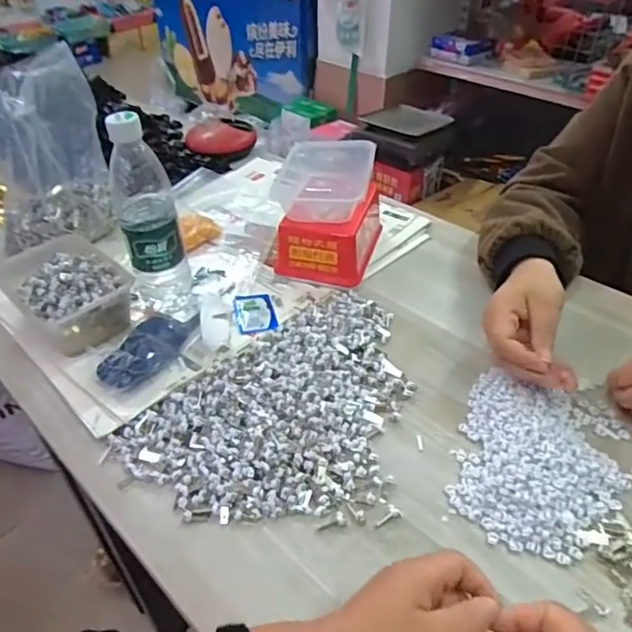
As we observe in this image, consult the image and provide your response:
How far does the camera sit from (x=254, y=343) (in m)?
0.60

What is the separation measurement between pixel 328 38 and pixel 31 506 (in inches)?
74.51

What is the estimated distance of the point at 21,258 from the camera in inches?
25.85

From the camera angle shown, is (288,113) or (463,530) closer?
(463,530)

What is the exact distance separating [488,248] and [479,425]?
0.776ft

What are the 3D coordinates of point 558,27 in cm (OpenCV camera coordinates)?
(83.3, -99.5, 196.6)

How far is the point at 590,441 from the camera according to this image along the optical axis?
509 millimetres

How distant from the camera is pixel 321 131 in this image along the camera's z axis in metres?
2.12

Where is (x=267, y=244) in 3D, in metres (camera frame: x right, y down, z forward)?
(-0.068, -0.100, 0.758)

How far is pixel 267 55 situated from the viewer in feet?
7.49

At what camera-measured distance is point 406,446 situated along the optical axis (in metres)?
0.51

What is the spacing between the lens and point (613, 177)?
2.408 feet

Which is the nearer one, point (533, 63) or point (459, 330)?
point (459, 330)

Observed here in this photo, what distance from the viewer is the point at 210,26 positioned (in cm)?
235.8

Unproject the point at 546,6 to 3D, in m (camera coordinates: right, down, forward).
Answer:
(0.790, -1.064, 1.956)

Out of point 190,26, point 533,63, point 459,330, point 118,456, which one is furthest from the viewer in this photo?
point 190,26

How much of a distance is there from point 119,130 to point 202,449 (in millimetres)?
310

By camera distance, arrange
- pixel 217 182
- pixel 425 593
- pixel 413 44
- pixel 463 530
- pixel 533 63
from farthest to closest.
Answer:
pixel 413 44, pixel 533 63, pixel 217 182, pixel 463 530, pixel 425 593

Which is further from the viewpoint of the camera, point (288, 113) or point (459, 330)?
point (288, 113)

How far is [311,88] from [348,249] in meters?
1.81

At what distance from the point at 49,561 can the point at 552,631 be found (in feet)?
4.72

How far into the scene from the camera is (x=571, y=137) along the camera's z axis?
75.4 cm

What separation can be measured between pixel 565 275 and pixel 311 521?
0.39 metres
